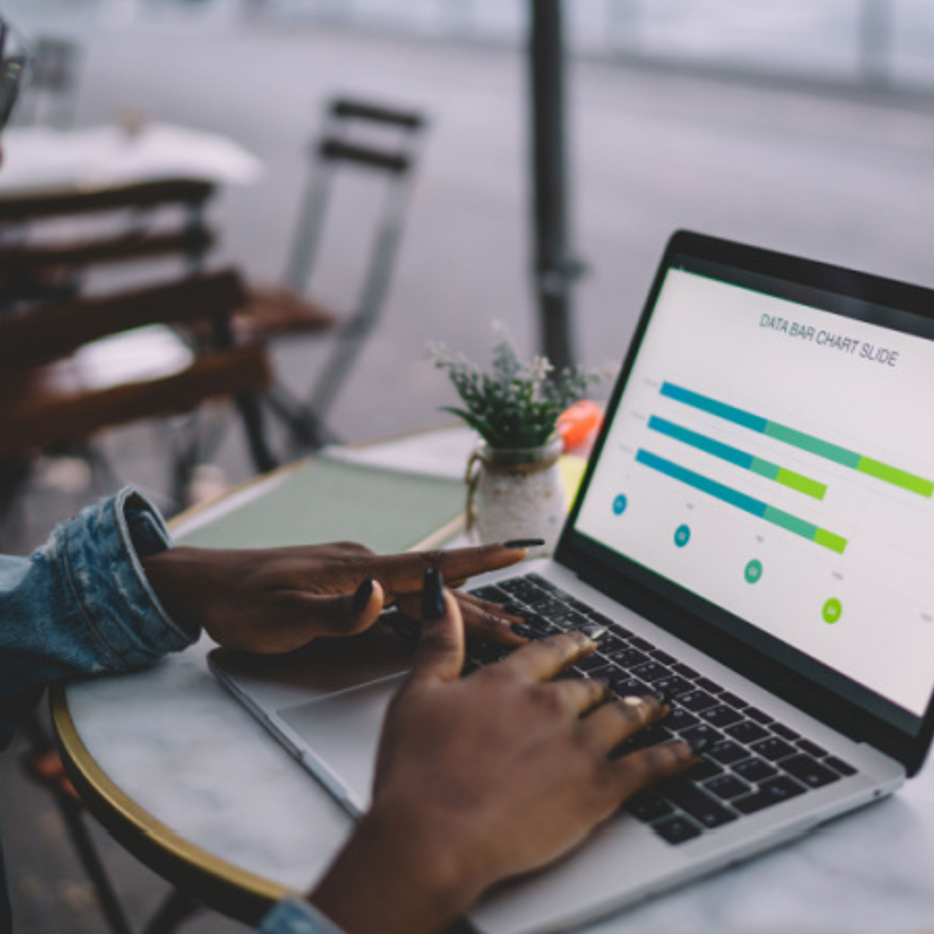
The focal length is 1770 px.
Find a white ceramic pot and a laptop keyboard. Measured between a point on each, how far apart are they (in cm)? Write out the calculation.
White ceramic pot: at (516, 496), depth ≈ 107.2 cm
Laptop keyboard: at (697, 712), depth ≈ 86.4 cm
Difference in the image plane ≈ 13.4 cm
Depth difference = 107.2 − 86.4 = 20.8 cm
Straight-line distance = √(difference in the image plane² + depth difference²) = √(13.4² + 20.8²) = 24.7 cm
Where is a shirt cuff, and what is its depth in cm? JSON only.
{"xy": [123, 579], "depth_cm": 95.4}
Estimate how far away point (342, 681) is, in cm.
91.7
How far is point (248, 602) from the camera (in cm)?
93.6
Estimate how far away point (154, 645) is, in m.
0.95
